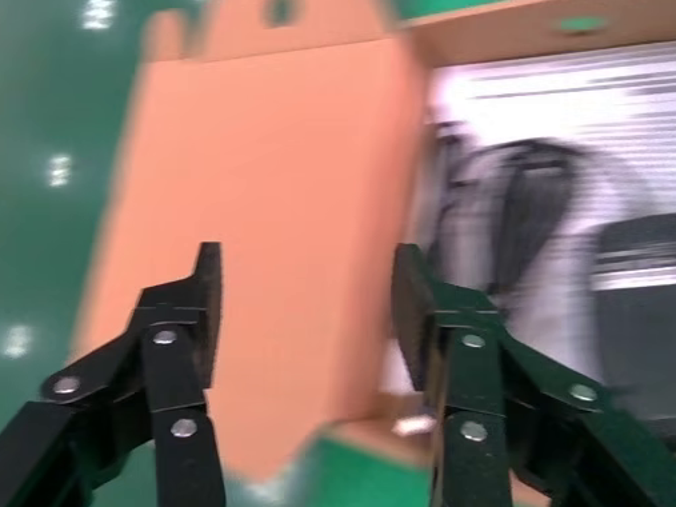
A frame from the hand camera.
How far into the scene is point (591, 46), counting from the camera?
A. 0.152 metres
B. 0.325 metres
B.
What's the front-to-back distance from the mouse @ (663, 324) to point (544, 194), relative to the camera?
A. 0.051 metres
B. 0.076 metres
A.
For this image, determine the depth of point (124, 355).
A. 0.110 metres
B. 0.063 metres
A.
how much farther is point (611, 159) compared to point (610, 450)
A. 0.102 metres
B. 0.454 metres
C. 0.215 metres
C.
